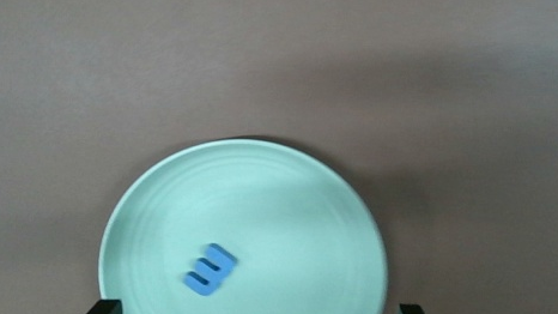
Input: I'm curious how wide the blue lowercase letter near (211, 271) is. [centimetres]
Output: approx. 2.5 centimetres
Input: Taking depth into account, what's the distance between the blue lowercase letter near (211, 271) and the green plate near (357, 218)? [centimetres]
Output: approx. 11.3 centimetres
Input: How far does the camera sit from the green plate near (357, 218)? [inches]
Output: approx. 12.7 inches
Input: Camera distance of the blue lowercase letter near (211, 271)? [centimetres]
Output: approx. 33.9 centimetres
